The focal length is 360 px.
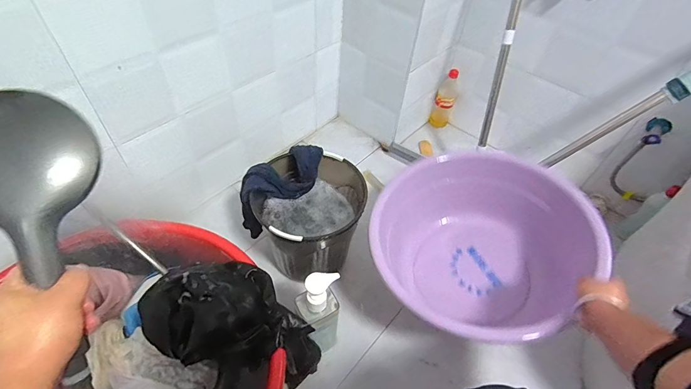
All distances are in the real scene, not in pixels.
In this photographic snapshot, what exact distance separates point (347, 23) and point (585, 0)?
61.8 centimetres

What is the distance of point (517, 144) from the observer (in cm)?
124.0

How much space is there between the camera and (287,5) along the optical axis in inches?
35.52

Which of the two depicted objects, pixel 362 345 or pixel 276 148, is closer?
pixel 362 345

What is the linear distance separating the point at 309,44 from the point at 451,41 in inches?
17.13

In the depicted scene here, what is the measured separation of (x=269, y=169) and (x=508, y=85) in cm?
83.1

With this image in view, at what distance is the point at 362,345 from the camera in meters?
0.82

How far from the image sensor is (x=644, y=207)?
99.9 cm

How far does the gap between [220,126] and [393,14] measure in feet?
1.80

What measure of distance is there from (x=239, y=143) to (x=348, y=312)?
552mm

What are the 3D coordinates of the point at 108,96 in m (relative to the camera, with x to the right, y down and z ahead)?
(-0.456, -0.188, 0.686)

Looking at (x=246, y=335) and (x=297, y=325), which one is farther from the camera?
(x=297, y=325)

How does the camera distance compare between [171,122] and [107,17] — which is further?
[171,122]

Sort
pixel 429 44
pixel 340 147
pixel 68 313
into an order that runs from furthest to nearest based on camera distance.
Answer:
pixel 340 147
pixel 429 44
pixel 68 313

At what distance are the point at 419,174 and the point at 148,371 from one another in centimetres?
60.8

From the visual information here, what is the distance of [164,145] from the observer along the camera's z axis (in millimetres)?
836

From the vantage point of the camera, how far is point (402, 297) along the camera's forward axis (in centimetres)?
60.9

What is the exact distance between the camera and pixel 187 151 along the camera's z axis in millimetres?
892

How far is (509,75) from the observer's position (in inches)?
44.23

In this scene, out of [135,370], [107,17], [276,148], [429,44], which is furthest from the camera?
[276,148]

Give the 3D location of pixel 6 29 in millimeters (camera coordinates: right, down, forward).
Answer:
(-495, -241, 519)

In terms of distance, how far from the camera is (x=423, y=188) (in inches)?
31.48

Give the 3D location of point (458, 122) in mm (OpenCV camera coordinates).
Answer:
(416, -264, 1309)
